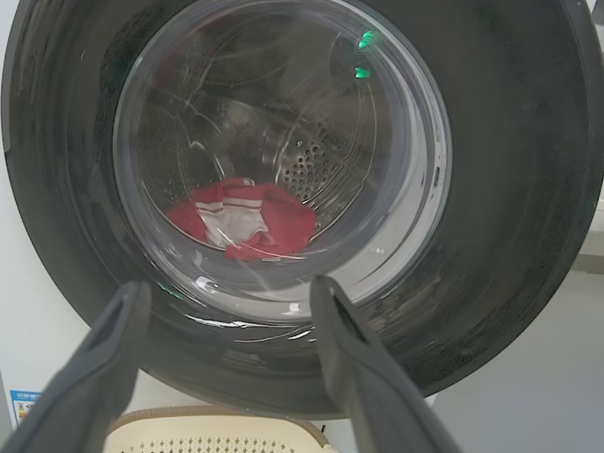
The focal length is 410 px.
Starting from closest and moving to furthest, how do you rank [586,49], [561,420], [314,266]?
[586,49] < [314,266] < [561,420]

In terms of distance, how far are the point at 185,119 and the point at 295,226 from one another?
18.2 centimetres

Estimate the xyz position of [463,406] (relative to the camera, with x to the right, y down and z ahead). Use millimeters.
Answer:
(287, 322, 780)

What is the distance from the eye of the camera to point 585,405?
853 mm

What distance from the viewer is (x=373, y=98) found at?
1.351 ft

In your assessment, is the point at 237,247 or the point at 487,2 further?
the point at 237,247

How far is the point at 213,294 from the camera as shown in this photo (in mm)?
424

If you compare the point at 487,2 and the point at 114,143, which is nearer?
the point at 487,2

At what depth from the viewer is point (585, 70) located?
271mm

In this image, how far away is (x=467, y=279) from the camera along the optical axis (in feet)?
1.156

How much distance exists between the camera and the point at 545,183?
12.06 inches

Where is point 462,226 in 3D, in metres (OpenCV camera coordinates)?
(0.128, -0.001, 0.351)

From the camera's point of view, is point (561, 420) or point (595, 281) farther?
point (595, 281)

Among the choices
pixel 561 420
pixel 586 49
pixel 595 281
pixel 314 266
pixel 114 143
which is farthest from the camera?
pixel 595 281

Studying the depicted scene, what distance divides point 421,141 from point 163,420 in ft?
1.387

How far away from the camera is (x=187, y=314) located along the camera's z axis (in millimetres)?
413

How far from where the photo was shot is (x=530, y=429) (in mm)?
759

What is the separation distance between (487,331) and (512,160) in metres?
0.135

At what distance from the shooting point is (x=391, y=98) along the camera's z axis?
40.3 centimetres

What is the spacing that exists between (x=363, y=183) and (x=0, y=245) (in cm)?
38.1

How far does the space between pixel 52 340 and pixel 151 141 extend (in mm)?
250

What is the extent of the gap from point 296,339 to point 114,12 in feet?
1.116

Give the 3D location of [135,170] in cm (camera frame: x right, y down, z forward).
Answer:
(-16.4, -5.5, 38.3)
